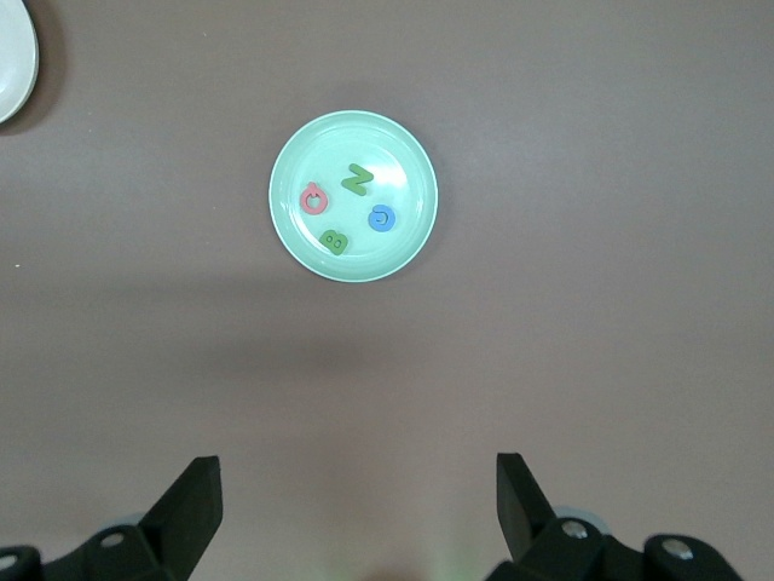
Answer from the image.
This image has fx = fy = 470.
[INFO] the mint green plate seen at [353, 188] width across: 198 millimeters
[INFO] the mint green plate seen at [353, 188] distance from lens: 567 millimeters
